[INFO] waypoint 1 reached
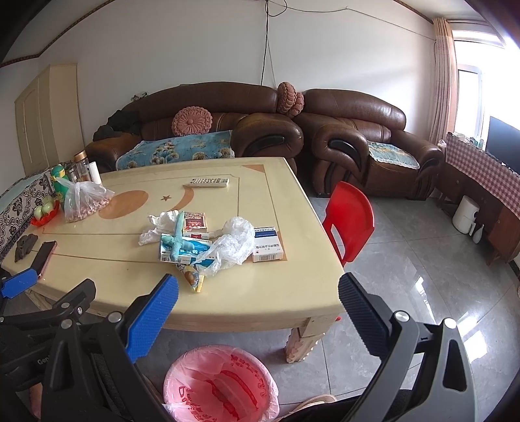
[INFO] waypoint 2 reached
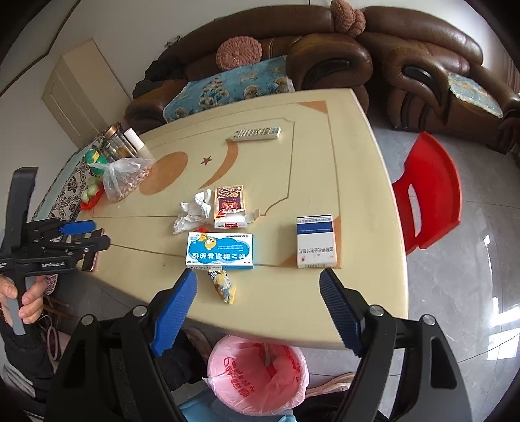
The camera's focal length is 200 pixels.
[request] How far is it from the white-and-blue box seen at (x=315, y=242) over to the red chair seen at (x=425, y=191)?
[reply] 0.369 meters
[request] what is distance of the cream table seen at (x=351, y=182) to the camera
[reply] 0.370 meters
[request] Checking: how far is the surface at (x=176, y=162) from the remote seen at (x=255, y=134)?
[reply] 0.281 meters
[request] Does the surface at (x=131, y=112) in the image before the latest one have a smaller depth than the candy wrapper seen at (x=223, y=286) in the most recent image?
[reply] No
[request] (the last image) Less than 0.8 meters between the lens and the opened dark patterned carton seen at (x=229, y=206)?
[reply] Yes
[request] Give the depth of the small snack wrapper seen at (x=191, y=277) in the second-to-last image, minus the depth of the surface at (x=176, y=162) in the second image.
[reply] -0.278 meters
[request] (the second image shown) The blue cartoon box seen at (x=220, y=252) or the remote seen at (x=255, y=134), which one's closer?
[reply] The blue cartoon box
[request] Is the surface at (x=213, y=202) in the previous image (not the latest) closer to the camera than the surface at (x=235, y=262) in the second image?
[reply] No
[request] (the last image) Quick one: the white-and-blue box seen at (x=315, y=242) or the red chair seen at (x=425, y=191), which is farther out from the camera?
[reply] The red chair
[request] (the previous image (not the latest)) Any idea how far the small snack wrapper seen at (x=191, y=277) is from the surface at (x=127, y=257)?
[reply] 0.206 meters
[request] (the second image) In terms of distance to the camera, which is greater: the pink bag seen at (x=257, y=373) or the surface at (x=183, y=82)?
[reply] The surface at (x=183, y=82)
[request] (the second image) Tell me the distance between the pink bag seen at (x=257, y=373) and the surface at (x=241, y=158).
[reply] 0.691 meters
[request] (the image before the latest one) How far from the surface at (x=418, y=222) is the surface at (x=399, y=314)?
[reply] 1.805 meters
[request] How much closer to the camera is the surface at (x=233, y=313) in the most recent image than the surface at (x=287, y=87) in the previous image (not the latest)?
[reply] 1.305 meters
